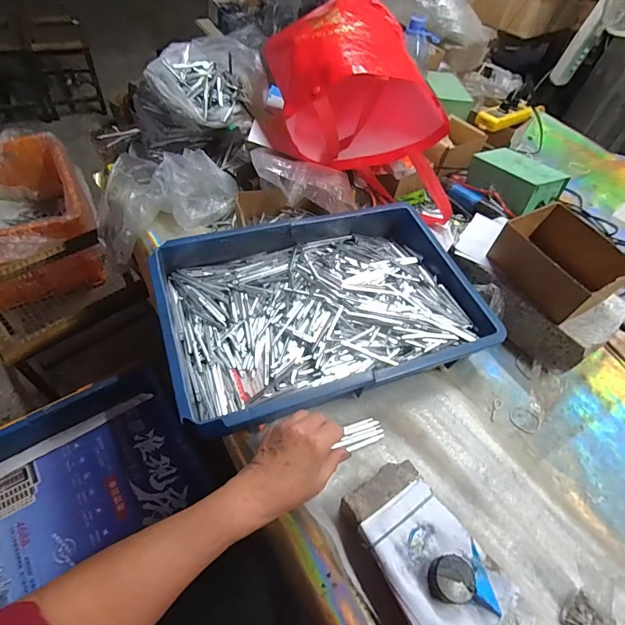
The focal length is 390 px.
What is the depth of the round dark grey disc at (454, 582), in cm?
37.3
